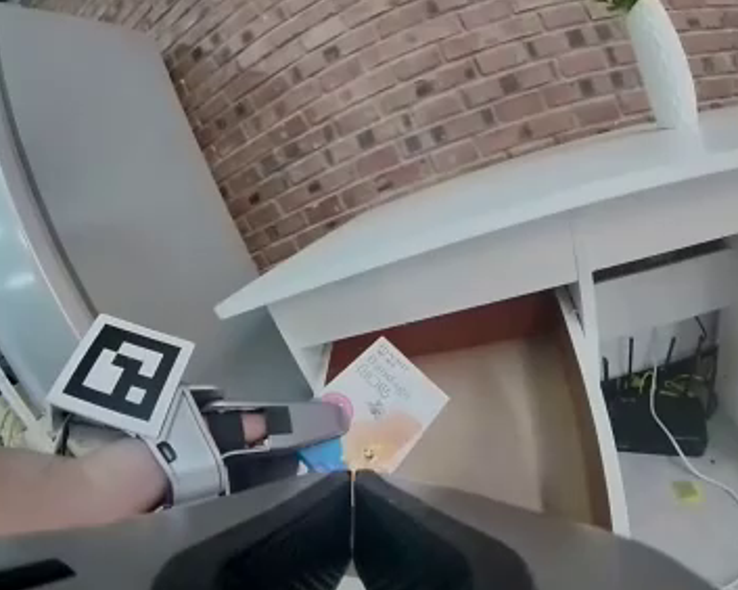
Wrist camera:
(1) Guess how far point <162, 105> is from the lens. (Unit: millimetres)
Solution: approximately 675 millimetres
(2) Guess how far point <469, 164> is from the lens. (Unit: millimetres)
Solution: approximately 717 millimetres
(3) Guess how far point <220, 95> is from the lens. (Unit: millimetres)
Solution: approximately 774 millimetres
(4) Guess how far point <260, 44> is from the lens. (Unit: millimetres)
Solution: approximately 699 millimetres
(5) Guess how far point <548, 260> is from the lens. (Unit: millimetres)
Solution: approximately 250 millimetres
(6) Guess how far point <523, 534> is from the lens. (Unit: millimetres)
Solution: approximately 59 millimetres
